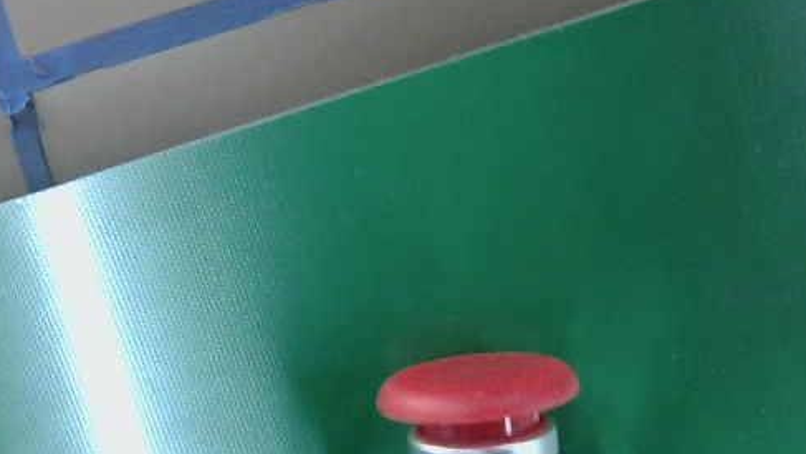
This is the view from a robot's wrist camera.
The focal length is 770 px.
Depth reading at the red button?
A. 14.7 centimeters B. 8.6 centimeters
A
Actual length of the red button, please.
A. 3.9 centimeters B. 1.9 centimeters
A
